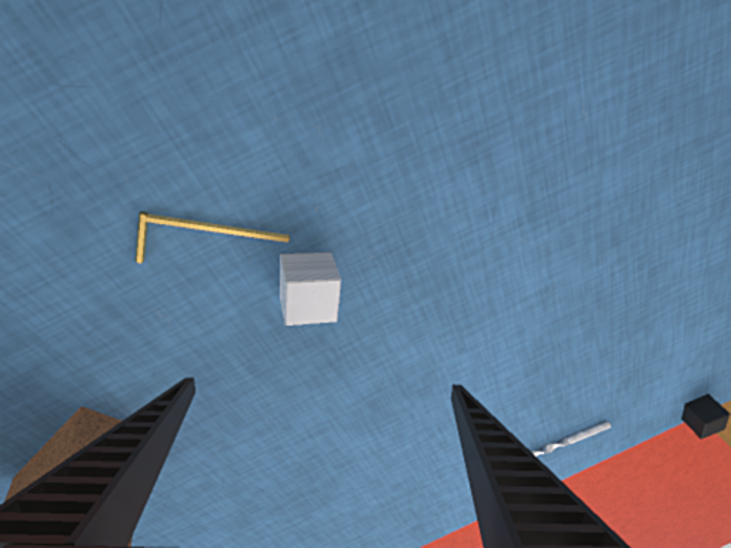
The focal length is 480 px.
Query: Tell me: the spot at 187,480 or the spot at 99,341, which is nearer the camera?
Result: spot at 99,341
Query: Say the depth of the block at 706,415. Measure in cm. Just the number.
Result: 43.0
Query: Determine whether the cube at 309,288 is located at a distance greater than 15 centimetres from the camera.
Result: yes
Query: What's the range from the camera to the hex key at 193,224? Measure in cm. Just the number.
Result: 22.3
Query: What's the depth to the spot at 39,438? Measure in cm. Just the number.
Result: 27.4
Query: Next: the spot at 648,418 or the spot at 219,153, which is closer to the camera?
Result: spot at 219,153
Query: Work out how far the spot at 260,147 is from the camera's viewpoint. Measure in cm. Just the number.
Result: 21.5
